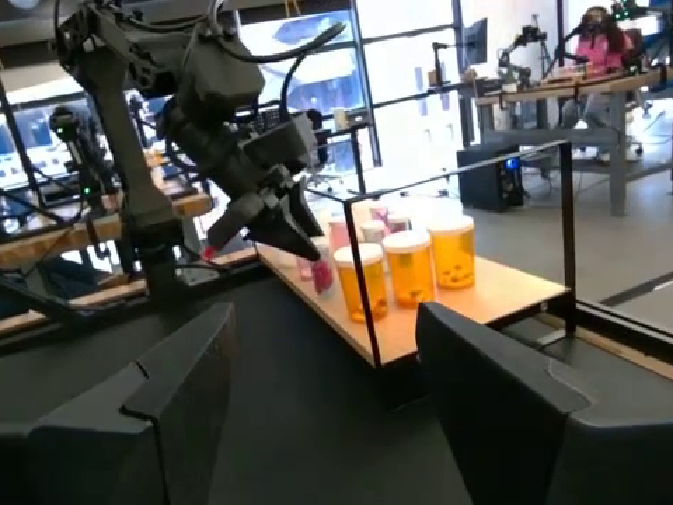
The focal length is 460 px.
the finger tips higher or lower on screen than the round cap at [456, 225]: lower
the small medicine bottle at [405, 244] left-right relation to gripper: right
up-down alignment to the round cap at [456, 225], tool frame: 8.0 cm down
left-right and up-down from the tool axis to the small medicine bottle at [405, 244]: 9.4 cm right; 9.2 cm down
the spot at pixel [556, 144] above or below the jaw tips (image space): above
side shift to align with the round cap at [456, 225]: 14.8 cm right
